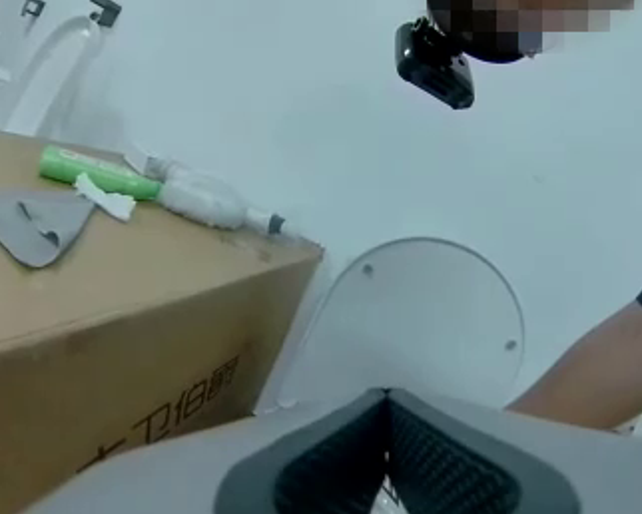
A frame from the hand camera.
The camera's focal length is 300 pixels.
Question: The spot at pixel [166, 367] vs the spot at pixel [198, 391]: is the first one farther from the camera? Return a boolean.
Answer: false

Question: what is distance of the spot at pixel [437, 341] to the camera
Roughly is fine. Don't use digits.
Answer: forty-five centimetres

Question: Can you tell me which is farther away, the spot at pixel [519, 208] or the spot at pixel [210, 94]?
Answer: the spot at pixel [210, 94]

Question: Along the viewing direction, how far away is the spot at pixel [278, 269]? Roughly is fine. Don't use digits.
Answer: fifty-four centimetres

